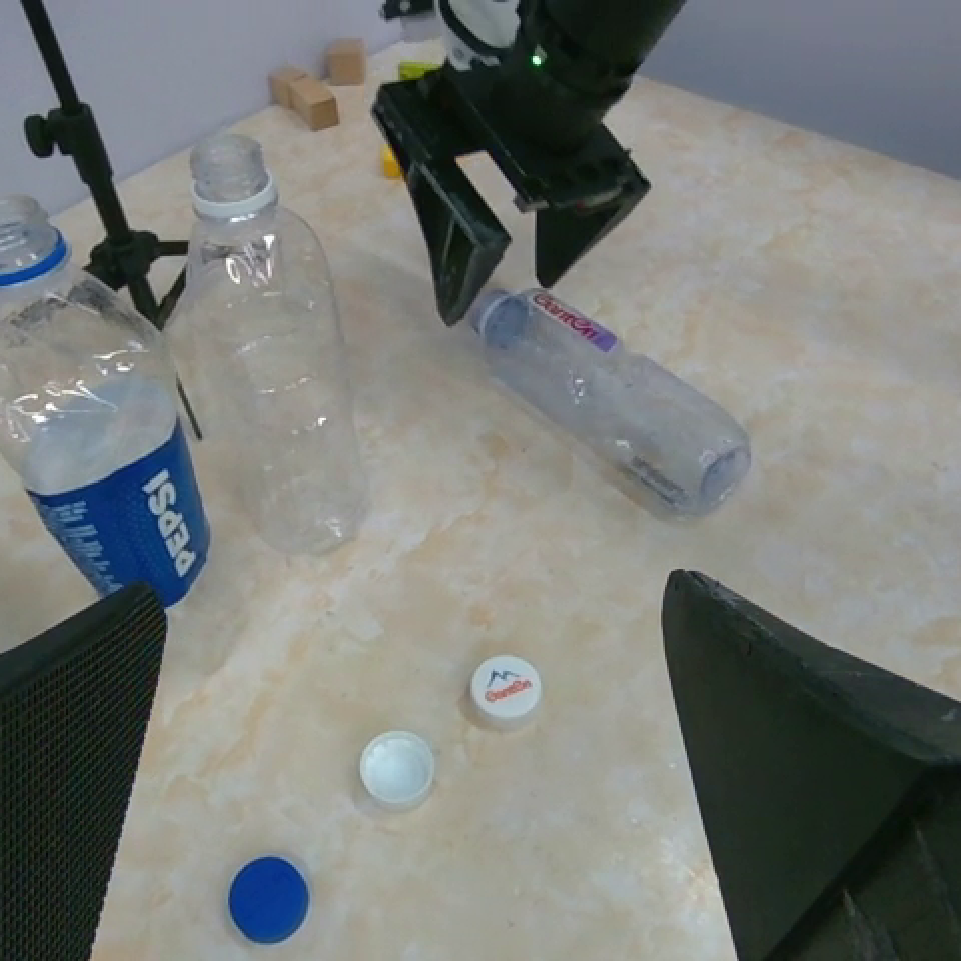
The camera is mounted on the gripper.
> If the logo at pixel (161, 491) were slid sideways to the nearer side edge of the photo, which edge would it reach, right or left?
left
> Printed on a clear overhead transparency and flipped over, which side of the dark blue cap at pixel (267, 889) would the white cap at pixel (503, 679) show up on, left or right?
left
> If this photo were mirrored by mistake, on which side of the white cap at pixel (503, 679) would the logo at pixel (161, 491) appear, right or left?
right
